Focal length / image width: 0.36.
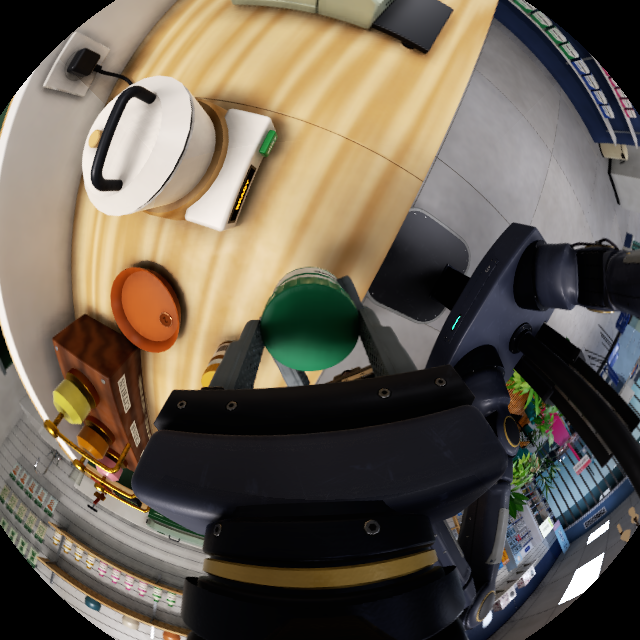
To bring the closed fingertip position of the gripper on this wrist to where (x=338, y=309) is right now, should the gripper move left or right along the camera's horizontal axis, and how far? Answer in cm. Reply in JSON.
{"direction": "right", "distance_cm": 1.9}

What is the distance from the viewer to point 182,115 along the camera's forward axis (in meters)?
0.09

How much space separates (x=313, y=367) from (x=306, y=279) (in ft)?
0.21

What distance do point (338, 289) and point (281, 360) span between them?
6.6 cm

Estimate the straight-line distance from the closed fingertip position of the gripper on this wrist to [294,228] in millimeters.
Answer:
147

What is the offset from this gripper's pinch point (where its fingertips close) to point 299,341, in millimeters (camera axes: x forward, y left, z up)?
(-6, 7, -10)

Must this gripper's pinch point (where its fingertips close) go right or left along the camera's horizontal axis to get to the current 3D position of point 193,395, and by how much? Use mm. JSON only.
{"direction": "left", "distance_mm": 40}

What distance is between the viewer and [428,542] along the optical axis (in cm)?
2.9

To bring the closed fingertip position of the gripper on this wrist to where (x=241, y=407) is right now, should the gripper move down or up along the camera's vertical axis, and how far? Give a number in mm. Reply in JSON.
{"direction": "down", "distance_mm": 24}

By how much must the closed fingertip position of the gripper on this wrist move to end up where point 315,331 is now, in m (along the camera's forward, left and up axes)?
(-0.008, -0.004, -0.003)

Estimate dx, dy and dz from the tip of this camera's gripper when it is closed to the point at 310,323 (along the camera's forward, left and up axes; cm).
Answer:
(-1.1, -0.1, 0.2)

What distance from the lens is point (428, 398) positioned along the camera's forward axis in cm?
6.4

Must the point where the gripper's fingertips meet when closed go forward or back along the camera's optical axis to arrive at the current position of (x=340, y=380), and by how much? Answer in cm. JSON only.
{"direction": "forward", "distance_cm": 4.6}

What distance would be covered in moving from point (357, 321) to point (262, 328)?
6.5 centimetres

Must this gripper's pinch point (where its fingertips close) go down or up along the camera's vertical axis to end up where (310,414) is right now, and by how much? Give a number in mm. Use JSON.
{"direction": "down", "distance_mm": 24}

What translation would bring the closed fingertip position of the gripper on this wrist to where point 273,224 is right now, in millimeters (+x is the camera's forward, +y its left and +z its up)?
(87, 48, 117)

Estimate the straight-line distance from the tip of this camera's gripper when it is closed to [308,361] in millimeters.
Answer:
26

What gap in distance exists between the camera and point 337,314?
150 mm

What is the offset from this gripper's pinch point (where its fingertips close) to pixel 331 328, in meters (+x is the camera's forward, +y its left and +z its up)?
(-0.009, -0.015, -0.001)

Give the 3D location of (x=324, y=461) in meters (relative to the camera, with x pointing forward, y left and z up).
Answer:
(0.049, -0.001, -0.035)
